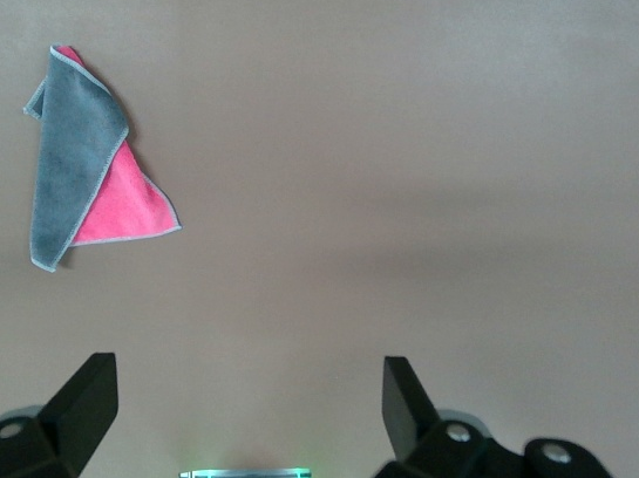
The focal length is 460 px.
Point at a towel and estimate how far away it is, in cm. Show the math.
Pixel: (95, 197)
Opposite edges: (48, 66), (106, 242)
Span in the image = sqrt((106 - 48)^2 + (242 - 66)^2) = 185 px
Real span: about 21.7 cm
Depth = focal length * real span / span in the image = 460 * 21.7 / 185 = 54.0 cm
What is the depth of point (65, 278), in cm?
58.2
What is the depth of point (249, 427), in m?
0.650
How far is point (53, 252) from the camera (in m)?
0.562
